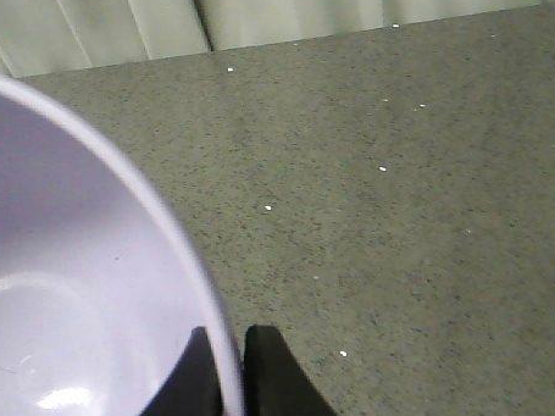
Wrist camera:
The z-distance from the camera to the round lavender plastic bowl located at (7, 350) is sixteen centimetres.
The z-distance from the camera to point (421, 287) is fifty centimetres.
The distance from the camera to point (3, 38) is eighty-six centimetres.
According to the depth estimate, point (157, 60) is eighty-five centimetres from the camera.
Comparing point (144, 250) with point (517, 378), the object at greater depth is point (517, 378).
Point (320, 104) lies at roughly seventy centimetres from the camera.
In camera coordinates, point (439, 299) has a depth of forty-nine centimetres.
